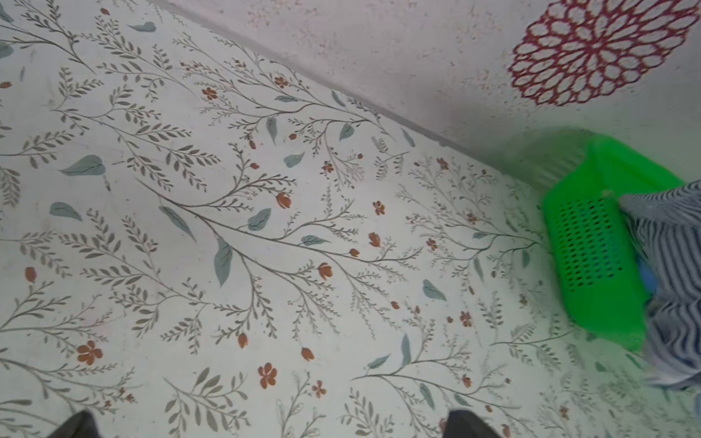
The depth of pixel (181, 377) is 9.7 inches.
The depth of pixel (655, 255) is 18.4 inches.
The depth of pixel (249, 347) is 11.1 inches.
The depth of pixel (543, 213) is 23.9 inches.
